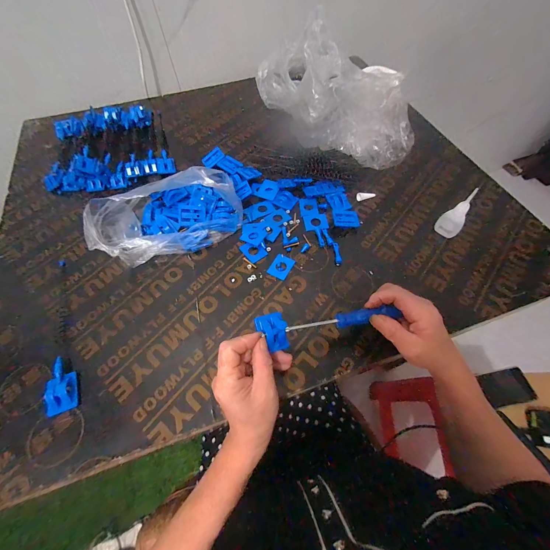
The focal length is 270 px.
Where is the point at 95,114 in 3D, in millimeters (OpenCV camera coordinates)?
(-415, -373, 617)

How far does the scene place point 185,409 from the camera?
0.334 metres

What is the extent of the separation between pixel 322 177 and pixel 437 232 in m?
0.229

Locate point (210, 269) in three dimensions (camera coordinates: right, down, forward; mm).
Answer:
(-106, -9, 435)

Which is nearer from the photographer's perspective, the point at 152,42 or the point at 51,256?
the point at 51,256

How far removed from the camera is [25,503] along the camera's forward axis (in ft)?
0.961

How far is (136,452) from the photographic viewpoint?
317mm

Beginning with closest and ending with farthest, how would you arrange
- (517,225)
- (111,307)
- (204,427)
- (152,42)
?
1. (204,427)
2. (111,307)
3. (517,225)
4. (152,42)

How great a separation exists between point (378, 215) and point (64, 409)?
55.3cm

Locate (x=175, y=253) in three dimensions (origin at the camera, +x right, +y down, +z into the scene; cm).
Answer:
(-16.6, -3.6, 44.4)

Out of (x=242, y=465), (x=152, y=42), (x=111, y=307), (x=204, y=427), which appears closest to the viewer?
(x=242, y=465)

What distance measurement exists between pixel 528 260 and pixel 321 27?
605 mm

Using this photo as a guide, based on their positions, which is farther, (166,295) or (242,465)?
(166,295)

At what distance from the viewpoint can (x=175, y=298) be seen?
16.15 inches

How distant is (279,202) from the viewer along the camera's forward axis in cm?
50.0

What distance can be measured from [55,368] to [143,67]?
0.728m

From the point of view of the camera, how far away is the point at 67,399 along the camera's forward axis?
0.338 meters

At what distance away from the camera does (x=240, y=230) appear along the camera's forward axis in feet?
1.544

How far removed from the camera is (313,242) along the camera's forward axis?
0.455 metres

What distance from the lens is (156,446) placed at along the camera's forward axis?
31.8 cm

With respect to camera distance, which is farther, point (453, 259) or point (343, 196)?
point (343, 196)

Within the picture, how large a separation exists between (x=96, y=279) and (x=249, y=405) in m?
0.335

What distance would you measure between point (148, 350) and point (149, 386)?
5.0cm
